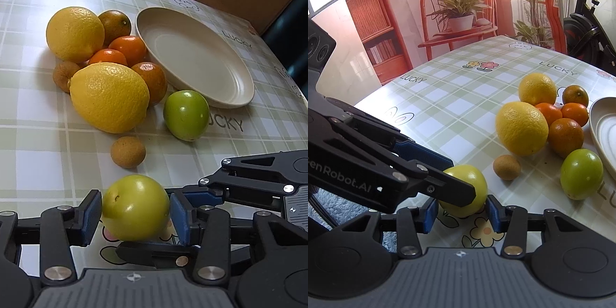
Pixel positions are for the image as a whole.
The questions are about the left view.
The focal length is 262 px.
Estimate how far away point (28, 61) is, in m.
0.228
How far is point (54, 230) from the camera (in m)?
0.083
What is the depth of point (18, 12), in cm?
26.2
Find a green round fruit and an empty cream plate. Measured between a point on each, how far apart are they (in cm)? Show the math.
Green round fruit: pixel (136, 206), depth ~ 14.1 cm
Empty cream plate: pixel (237, 94), depth ~ 34.4 cm
Offset in the image plane ~ 17.4 cm
Depth offset = 34.4 - 14.1 = 20.3 cm
Distance = sqrt(offset in the image plane**2 + depth offset**2) = sqrt(17.4**2 + 20.3**2) = 26.7 cm
